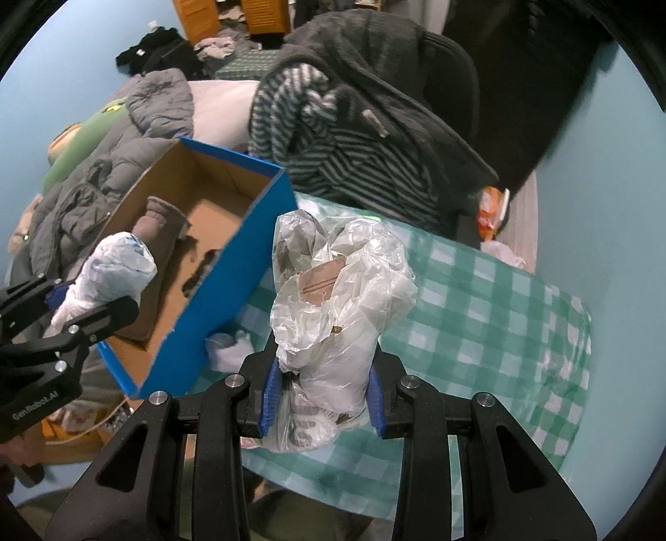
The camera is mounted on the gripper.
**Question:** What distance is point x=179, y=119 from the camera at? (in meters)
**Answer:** approx. 0.831 m

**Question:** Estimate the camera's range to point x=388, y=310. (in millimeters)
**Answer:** approx. 88 mm

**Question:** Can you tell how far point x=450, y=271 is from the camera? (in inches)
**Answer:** approx. 12.6 in

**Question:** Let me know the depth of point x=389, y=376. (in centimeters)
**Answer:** approx. 8.1 cm

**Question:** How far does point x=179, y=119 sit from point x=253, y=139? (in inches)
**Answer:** approx. 26.1 in

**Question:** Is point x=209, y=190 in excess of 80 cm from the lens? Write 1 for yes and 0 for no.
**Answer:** 0

